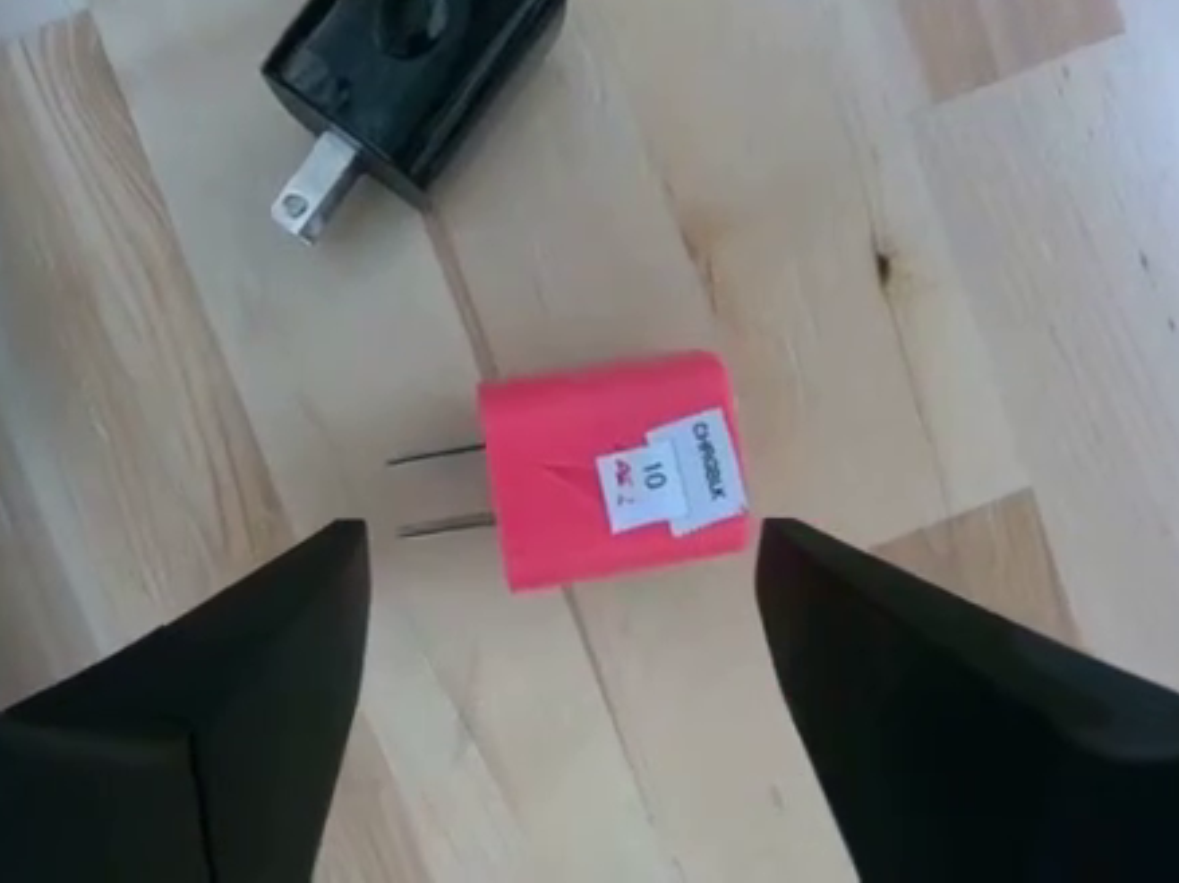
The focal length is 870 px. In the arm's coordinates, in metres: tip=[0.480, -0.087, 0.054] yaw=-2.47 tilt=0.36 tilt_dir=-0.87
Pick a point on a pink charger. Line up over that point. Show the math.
Pink charger: at (621, 497)
Where the gripper would land: (561, 536)
Offset right in the image ≈ 0.010 m
Offset up in the image ≈ 0.006 m
Image right, in the arm's axes = (cos(yaw), sin(yaw)) = (cos(-2.47), sin(-2.47)) = (-0.783, -0.622)
Image up, in the arm's axes = (-sin(yaw), cos(yaw)) = (0.622, -0.783)
Move = offset right × image right + offset up × image up = 0.010 × (-0.783, -0.622) + 0.006 × (0.622, -0.783) = (-0.004, -0.011) m
Goal = tip + move = (0.480, -0.087) + (-0.004, -0.011) = (0.476, -0.098) m
Length of the move = √((-0.004)² + (-0.011)²) = 0.012 m
Lined up before the move (within 0.02 m)? 0.012 < 0.02, so yes
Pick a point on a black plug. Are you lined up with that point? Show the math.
Black plug: at (428, 14)
Where the gripper would land: (561, 536)
Offset right in the image ≈ -0.019 m
Offset up in the image ≈ 0.078 m
Image right, in the arm's axes = (cos(yaw), sin(yaw)) = (cos(-2.47), sin(-2.47)) = (-0.783, -0.622)
Image up, in the arm's axes = (-sin(yaw), cos(yaw)) = (0.622, -0.783)
Move = offset right × image right + offset up × image up = -0.019 × (-0.783, -0.622) + 0.078 × (0.622, -0.783) = (0.063, -0.049) m
Goal = tip + move = (0.480, -0.087) + (0.063, -0.049) = (0.543, -0.136) m
Length of the move = √(0.063² + (-0.049)²) = 0.080 m
Lined up (within 0.02 m)? 0.080 ≥ 0.02, so no
